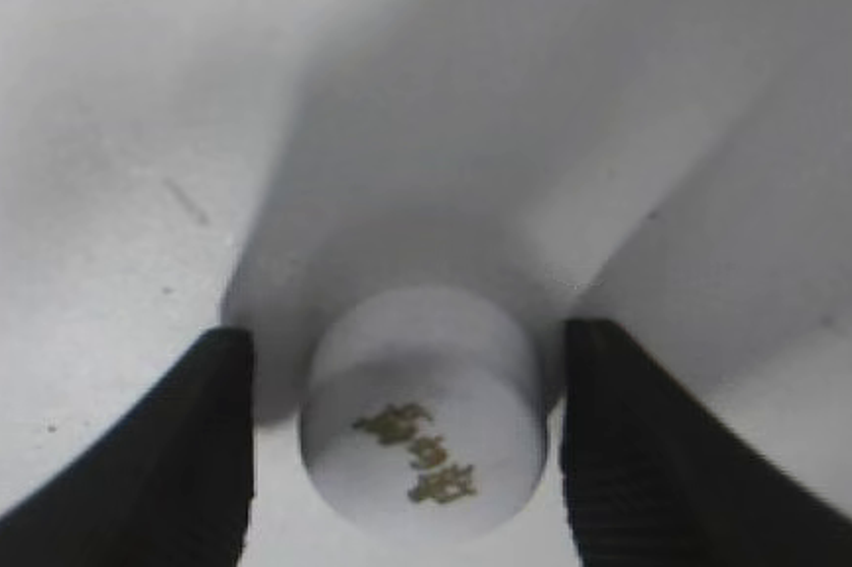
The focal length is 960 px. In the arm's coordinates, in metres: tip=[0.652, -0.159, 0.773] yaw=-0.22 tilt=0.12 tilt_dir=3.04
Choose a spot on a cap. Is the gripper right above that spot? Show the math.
Cap: pixel (424, 426)
Where the gripper would land: (414, 395)
Error right in the picture ≈ 0.002 m
Error up in the picture ≈ 0.009 m (as if seen from straight overhead; perspective puts the point's pixel below the landing spot)
Picture right, in the arm's axes = (cos(yaw), sin(yaw)) = (cos(-0.22), sin(-0.22)) = (0.976, -0.218)
Picture up, in the arm's axes = (-sin(yaw), cos(yaw)) = (0.218, 0.976)
Move = error right · picture right + error up · picture up = 0.002 · (0.976, -0.218) + 0.009 · (0.218, 0.976) = (0.004, 0.008) m
Goal = tip + move = (0.652, -0.159) + (0.004, 0.008) = (0.656, -0.151) m
Length of the move = √(0.004² + 0.008²) = 0.009 m
Lined up (within 0.02 m)? 0.009 < 0.02, so yes
